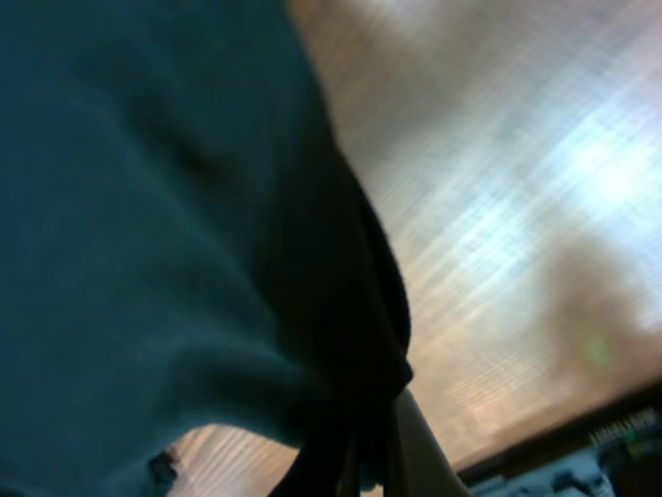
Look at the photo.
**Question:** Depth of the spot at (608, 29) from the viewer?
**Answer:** 0.164 m.

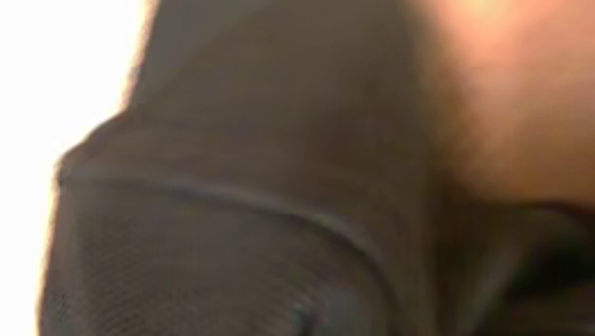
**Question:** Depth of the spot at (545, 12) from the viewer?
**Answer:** 0.211 m.

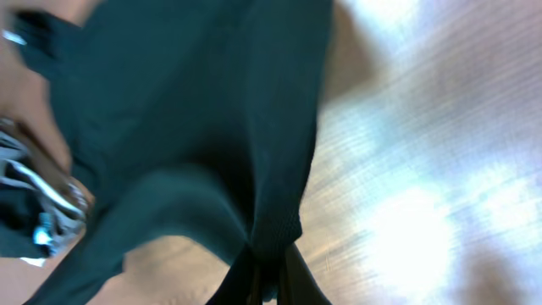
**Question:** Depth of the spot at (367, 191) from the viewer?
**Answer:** 0.327 m.

